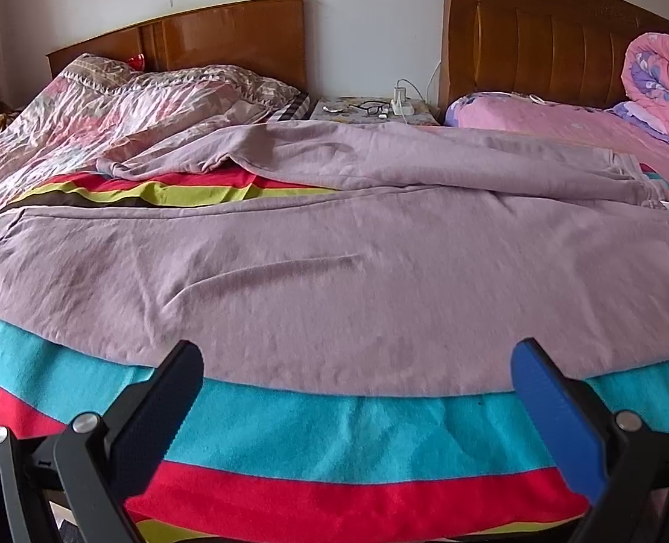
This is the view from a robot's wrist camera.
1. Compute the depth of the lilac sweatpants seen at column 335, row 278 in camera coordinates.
30.3 centimetres
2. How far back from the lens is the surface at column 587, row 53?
118.1 centimetres
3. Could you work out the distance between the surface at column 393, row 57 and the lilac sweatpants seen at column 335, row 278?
154.4 centimetres
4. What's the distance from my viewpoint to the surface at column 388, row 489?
17.0 centimetres
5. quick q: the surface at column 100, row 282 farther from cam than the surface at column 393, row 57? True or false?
False
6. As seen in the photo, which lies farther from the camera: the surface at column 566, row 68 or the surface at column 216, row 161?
The surface at column 566, row 68
